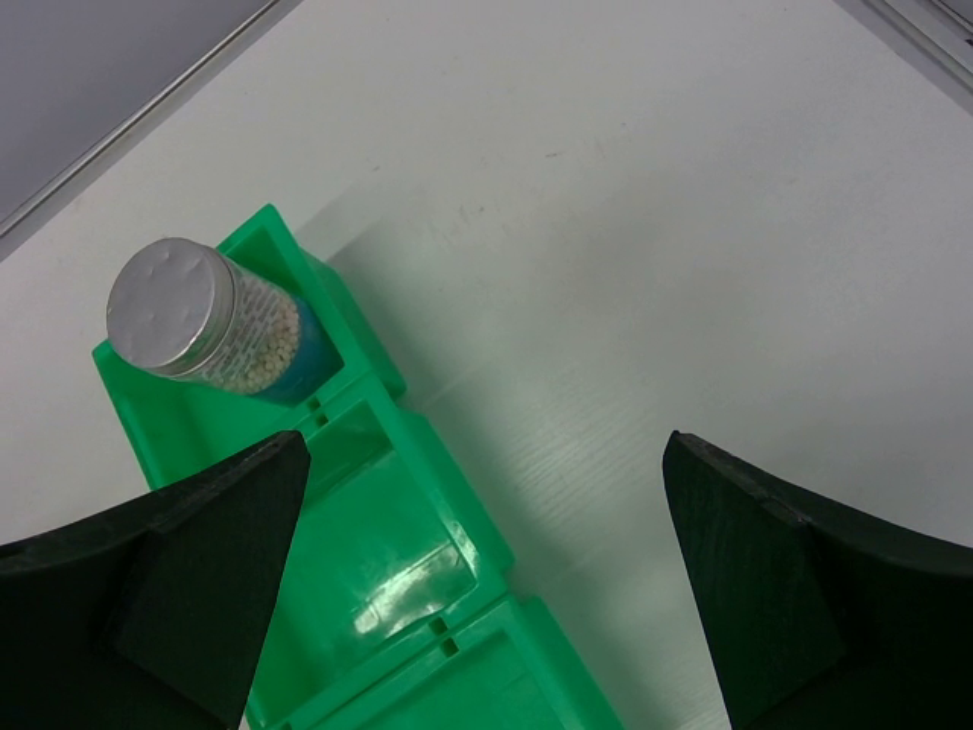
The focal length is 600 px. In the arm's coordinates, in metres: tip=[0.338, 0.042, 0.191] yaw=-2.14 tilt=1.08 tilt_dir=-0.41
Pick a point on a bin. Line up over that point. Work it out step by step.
Bin: at (382, 595)
Going straight down, the gripper lands at: (585, 467)
Gap right in the image ≈ -0.120 m
Gap up in the image ≈ -0.073 m
Image right, in the arm's axes = (cos(yaw), sin(yaw)) = (cos(-2.14), sin(-2.14)) = (-0.539, -0.842)
Image up, in the arm's axes = (-sin(yaw), cos(yaw)) = (0.842, -0.539)
Move = gap right · image right + gap up · image up = -0.120 · (-0.539, -0.842) + (-0.073) · (0.842, -0.539) = (0.003, 0.140) m
New position = tip + move = (0.338, 0.042) + (0.003, 0.140) = (0.341, 0.182) m
Distance to move = √(0.003² + 0.140²) = 0.140 m
Lined up already (within 0.02 m)? 0.140 ≥ 0.02, so no
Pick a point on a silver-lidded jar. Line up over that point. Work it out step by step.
Silver-lidded jar: at (206, 326)
Going straight down, the gripper lands at: (585, 467)
Gap right in the image ≈ -0.128 m
Gap up in the image ≈ 0.052 m
Image right, in the arm's axes = (cos(yaw), sin(yaw)) = (cos(-2.14), sin(-2.14)) = (-0.539, -0.842)
Image up, in the arm's axes = (-sin(yaw), cos(yaw)) = (0.842, -0.539)
Move = gap right · image right + gap up · image up = -0.128 · (-0.539, -0.842) + 0.052 · (0.842, -0.539) = (0.113, 0.080) m
New position = tip + move = (0.338, 0.042) + (0.113, 0.080) = (0.451, 0.122) m
Distance to move = √(0.113² + 0.080²) = 0.138 m
Lined up already (within 0.02 m)? 0.138 ≥ 0.02, so no
